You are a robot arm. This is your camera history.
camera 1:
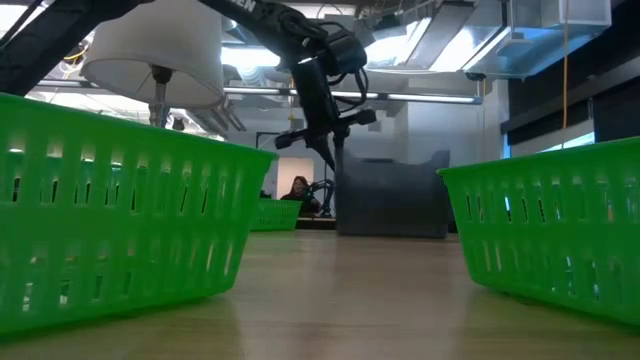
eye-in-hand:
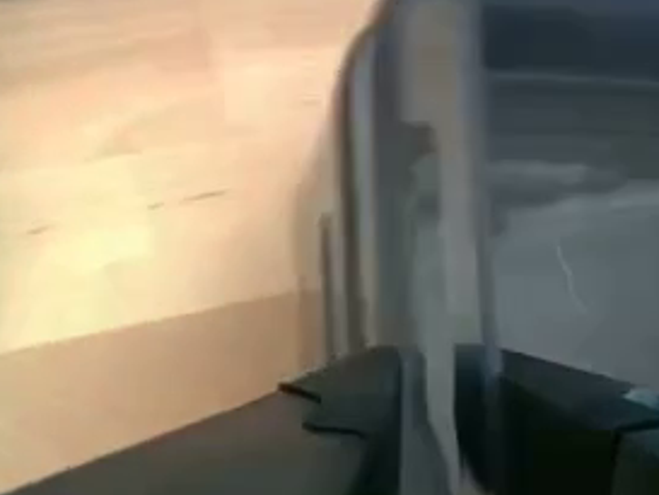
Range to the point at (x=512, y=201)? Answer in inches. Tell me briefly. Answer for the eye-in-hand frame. The depth is 8.0 in.
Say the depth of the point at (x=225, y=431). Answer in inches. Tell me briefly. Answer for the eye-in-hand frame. That's 2.5 in.
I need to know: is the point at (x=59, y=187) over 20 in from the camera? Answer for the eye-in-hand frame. no
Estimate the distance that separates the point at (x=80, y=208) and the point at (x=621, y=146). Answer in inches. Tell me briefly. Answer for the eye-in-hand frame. Estimated: 5.6 in.
